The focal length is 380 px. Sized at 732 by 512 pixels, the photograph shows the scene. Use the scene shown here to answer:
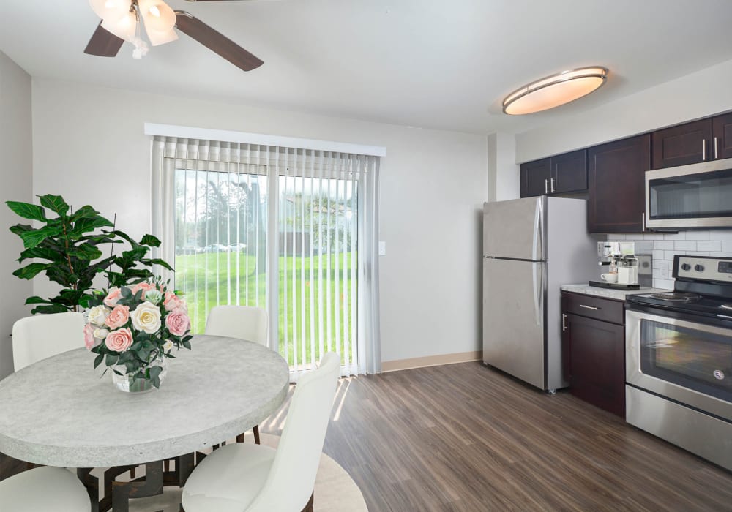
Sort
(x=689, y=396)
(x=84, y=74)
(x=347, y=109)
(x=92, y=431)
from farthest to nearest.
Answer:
1. (x=347, y=109)
2. (x=84, y=74)
3. (x=689, y=396)
4. (x=92, y=431)

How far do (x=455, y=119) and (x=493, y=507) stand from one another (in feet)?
10.6

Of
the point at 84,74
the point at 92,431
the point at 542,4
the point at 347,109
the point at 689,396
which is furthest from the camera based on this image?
the point at 347,109

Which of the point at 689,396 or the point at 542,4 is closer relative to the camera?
the point at 542,4

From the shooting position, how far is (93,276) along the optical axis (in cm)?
264

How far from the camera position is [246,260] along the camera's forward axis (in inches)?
135

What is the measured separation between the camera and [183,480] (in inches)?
58.9

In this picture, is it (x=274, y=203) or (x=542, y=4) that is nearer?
(x=542, y=4)

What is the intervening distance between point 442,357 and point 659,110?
291 cm

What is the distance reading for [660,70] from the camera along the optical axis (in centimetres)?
263

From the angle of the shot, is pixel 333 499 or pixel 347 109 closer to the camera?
pixel 333 499

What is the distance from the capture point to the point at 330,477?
214 centimetres

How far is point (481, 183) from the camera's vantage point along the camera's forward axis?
4359mm

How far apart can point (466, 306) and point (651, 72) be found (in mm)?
2610

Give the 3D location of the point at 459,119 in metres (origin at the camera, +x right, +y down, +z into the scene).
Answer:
(0.93, -1.36, 3.78)

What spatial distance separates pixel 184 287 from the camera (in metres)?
3.25

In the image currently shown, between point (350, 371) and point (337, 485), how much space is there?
1727 millimetres

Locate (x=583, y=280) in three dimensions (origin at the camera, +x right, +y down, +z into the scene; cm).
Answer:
(202, 23, 353)

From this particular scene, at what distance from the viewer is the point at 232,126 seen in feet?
11.1

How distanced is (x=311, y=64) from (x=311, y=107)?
0.87 meters

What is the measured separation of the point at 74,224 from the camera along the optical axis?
2.62 m

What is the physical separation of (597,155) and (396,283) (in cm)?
219

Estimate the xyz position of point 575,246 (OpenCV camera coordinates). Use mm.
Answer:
(1918, -84, 3479)
